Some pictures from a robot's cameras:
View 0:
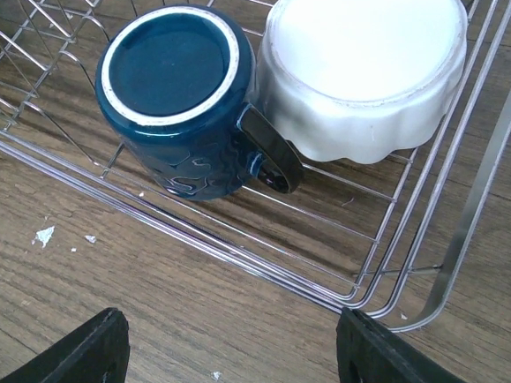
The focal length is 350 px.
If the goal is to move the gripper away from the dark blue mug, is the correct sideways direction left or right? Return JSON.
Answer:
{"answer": "right"}
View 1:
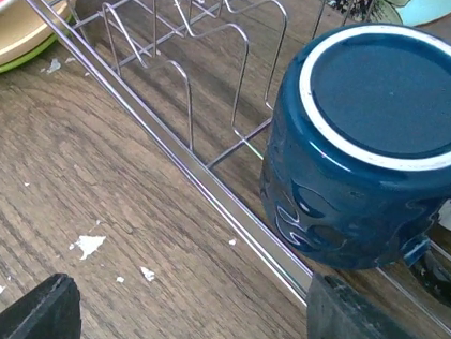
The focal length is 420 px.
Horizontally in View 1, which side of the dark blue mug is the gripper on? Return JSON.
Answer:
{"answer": "left"}
